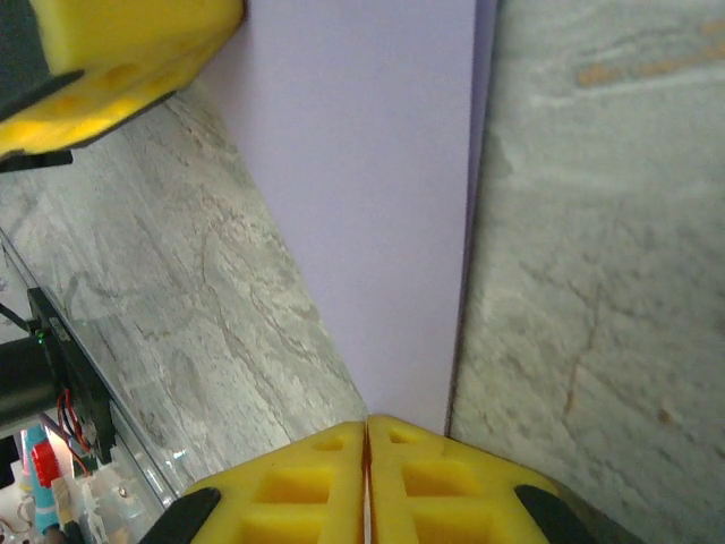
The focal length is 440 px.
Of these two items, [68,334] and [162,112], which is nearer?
[162,112]

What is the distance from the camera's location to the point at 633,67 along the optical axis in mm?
48

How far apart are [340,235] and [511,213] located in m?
0.036

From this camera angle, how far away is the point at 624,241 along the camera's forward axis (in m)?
0.053

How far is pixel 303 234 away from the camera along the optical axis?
9.7 centimetres

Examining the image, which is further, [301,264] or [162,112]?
[162,112]

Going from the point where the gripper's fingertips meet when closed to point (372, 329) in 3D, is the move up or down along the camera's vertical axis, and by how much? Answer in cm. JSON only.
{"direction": "up", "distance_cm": 2.4}

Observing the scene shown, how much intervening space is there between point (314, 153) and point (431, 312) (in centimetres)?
3.9

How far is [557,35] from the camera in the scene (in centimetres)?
5.3

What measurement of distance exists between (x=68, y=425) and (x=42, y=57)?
1.245ft

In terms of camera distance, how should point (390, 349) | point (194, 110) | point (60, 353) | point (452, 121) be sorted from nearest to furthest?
point (452, 121) < point (390, 349) < point (194, 110) < point (60, 353)

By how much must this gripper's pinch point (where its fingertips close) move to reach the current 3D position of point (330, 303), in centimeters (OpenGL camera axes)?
(-0.8, 2.9, -0.3)

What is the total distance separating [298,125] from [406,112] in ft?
0.093

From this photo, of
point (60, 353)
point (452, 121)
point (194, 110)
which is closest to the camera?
point (452, 121)

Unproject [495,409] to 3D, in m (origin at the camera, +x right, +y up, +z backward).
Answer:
(0.021, -0.022, -0.072)

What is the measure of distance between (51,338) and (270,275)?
332 millimetres

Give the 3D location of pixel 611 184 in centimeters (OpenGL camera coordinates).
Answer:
(3.0, 1.1, -5.3)

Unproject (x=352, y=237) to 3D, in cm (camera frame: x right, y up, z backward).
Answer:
(-0.2, 0.7, -8.5)

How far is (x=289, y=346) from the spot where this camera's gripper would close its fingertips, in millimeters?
33

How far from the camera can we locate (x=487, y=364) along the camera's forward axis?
71 mm

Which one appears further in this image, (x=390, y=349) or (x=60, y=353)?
(x=60, y=353)

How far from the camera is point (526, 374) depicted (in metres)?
0.067

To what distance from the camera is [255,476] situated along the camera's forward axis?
0.224ft

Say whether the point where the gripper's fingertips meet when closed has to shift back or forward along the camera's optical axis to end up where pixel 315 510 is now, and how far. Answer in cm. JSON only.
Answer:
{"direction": "back", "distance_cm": 3.4}

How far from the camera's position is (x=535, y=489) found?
0.205ft

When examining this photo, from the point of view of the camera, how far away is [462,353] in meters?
0.074

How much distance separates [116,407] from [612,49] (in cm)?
32.9
